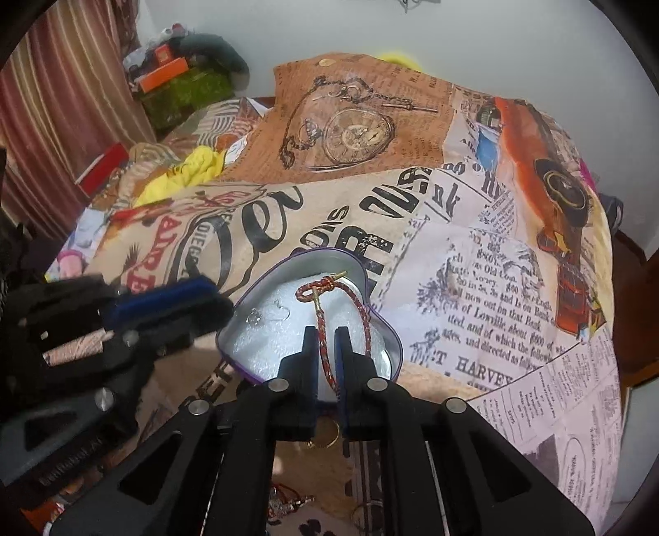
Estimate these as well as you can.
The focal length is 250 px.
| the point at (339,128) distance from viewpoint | 15.7 inches. |
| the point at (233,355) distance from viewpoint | 4.9 inches. |
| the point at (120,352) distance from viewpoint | 2.6 inches. |
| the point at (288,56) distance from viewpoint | 39.6 inches. |
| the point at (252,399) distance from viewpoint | 2.8 inches. |
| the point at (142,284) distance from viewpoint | 8.0 inches. |
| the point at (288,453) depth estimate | 4.7 inches. |
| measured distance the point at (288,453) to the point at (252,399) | 3.2 inches. |
